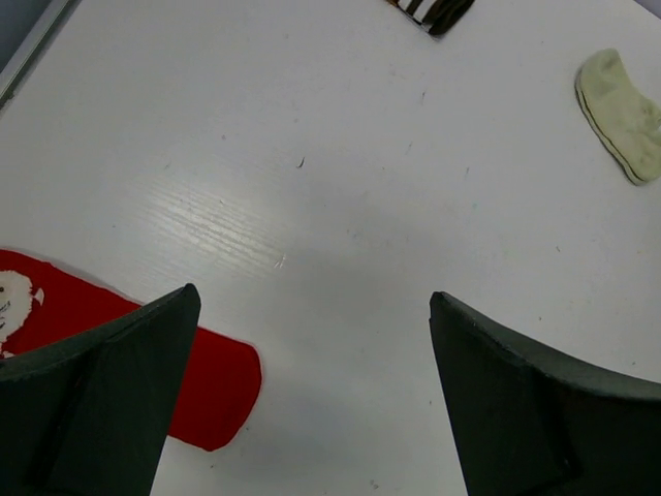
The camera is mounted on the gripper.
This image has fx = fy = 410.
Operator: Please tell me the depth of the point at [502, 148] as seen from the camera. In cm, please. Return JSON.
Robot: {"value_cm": 41.2}
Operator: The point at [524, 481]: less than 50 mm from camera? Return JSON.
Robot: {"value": false}
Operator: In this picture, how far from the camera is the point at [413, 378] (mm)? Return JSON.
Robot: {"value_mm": 359}
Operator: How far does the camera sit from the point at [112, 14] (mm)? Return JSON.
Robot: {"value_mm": 336}
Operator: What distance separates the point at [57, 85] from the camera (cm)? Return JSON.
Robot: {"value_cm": 31.9}
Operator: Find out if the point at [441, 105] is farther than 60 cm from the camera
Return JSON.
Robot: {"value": false}
